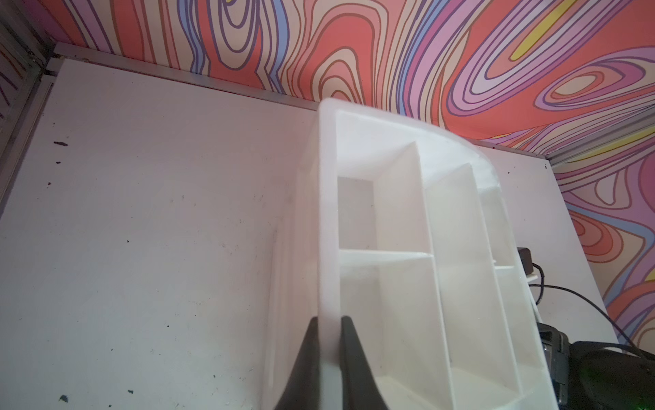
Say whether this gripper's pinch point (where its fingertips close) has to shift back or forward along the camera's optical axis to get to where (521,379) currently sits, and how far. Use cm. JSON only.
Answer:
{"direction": "forward", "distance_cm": 6.5}

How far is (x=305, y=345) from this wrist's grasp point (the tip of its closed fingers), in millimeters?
21

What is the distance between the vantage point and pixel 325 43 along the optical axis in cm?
37.4

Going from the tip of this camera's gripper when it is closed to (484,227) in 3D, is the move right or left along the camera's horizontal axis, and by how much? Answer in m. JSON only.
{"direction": "right", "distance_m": 0.118}

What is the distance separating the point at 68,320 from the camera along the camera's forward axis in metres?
0.24

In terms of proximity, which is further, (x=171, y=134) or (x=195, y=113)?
(x=195, y=113)

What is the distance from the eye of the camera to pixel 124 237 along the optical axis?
0.925ft

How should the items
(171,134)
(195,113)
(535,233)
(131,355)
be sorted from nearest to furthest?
(131,355), (171,134), (195,113), (535,233)

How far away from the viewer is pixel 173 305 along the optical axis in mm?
278

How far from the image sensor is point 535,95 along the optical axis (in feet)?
1.65

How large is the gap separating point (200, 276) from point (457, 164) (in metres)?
0.32

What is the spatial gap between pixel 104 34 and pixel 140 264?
325 millimetres

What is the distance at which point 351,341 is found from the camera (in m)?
0.08

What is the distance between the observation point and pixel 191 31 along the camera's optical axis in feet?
1.12

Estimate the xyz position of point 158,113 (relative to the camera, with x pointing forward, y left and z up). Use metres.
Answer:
(0.343, 0.256, 0.123)

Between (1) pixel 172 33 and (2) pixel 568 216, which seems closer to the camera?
(1) pixel 172 33

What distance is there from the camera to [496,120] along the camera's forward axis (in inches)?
22.18

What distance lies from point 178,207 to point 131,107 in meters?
0.16

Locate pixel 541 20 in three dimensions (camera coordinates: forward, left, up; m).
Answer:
(0.361, -0.337, 0.267)

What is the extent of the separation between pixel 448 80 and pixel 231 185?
0.45 metres

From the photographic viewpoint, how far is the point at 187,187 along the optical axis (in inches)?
12.79

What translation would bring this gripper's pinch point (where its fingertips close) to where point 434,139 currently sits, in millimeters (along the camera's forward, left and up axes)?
(71, -76, 92)

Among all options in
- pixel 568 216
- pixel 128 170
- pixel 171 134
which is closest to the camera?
pixel 128 170

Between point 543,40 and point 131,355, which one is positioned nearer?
point 131,355

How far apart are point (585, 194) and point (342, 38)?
2.639 feet

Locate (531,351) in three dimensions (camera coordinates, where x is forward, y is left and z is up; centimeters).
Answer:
(16.5, -14.6, -10.1)

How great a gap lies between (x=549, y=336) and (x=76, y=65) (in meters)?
0.68
